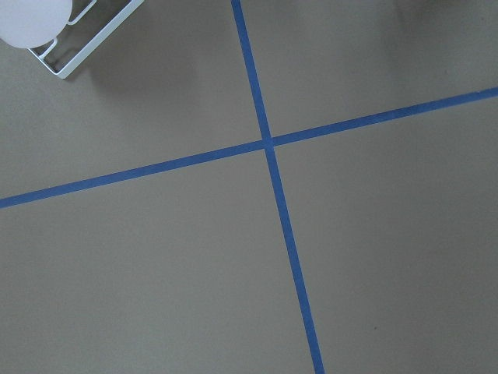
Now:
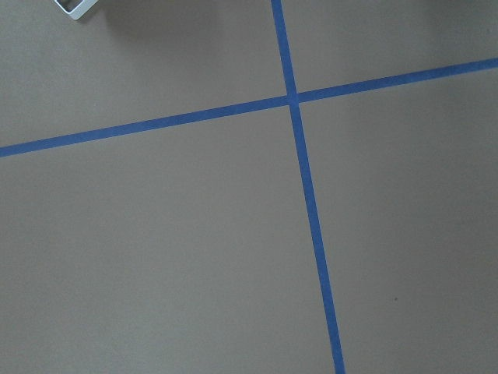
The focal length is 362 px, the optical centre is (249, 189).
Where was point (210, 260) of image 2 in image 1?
[197, 298]
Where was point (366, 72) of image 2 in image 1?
[335, 115]
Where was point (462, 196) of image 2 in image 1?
[432, 227]
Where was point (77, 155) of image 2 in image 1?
[68, 204]
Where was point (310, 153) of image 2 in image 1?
[286, 193]
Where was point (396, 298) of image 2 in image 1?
[375, 327]
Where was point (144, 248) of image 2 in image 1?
[134, 290]
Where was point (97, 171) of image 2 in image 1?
[87, 218]
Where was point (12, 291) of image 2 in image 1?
[9, 337]
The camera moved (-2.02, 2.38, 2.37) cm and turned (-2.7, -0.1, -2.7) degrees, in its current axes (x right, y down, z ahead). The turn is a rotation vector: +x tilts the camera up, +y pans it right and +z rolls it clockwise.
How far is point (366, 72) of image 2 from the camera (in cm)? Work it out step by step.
Same point in image 1: (335, 115)
Lens distortion: small
Without the rotation = (335, 115) rotated by (2.7, 0.1, 2.7) degrees = (340, 101)
Disparity in y = 101 - 72 = 29 px
Pixels from centre = 101 - 189 = -88 px
Depth = (focal length * move down - pixels from centre * move ahead) / disparity = (362 * 2.38 - (-88) * 2.37) / 29 = (861.56 - (-208.56)) / 29 = 1070.12 / 29 = 36.9 cm
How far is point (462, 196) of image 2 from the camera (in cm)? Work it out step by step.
Same point in image 1: (432, 227)
Lens distortion: small
Without the rotation = (432, 227) rotated by (2.7, 0.1, 2.7) degrees = (430, 218)
Disparity in x = 430 - 462 = -32 px
Pixels from centre = 430 - 249 = 181 px
Depth = (focal length * move right - pixels from centre * move ahead) / disparity = (362 * (-2.02) - 181 * 2.37) / (-32) = (-731.24 - 428.97) / (-32) = -1160.21 / (-32) = 36.3 cm
